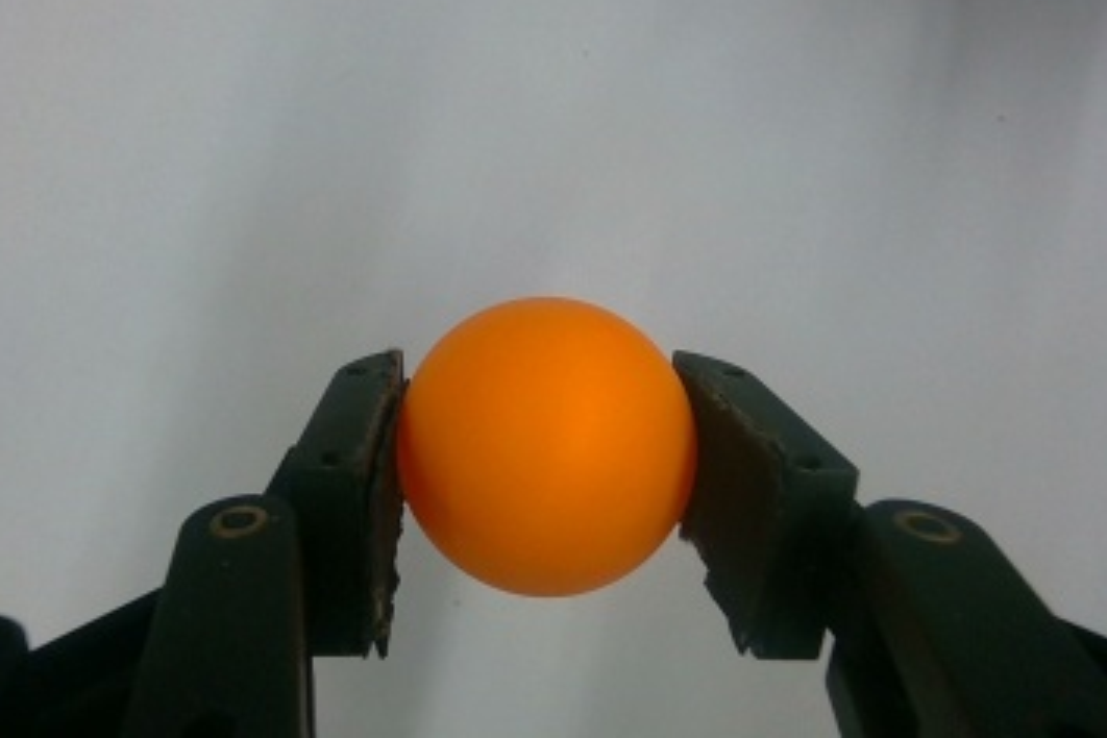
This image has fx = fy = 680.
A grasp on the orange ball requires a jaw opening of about 3.7 cm.
